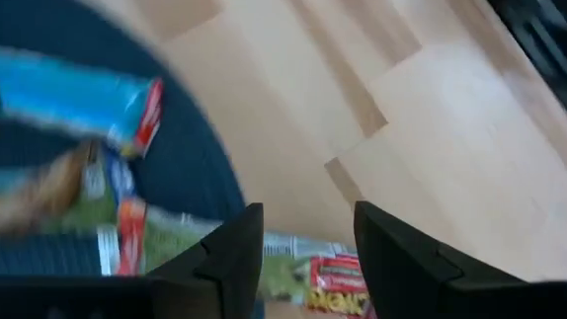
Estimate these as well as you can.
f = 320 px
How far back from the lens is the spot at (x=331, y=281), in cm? Roughly 14 cm.
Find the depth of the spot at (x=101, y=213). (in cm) About 14 cm.
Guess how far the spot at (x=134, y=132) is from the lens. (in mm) Around 149 mm.
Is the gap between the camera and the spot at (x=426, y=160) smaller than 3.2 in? Nope
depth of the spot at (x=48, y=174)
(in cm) It's 14 cm away.
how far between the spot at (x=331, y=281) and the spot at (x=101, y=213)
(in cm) Around 11 cm, point to point.
